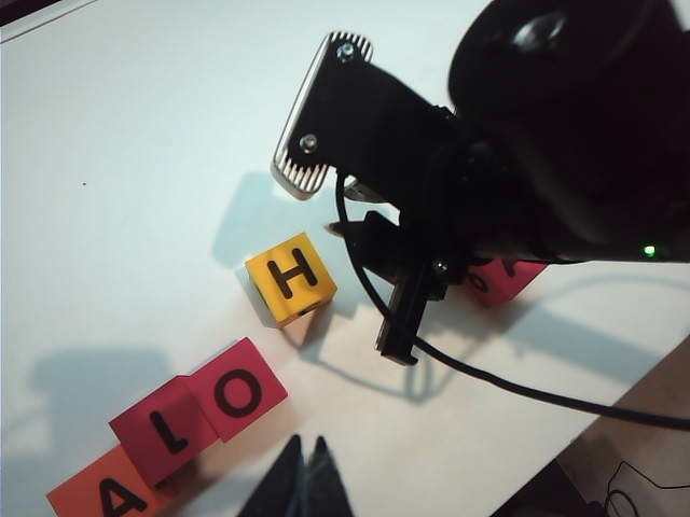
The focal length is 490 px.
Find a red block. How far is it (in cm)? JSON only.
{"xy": [235, 388], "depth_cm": 33.4}
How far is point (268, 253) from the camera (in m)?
0.36
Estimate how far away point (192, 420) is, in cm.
32.6
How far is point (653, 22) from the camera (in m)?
0.12
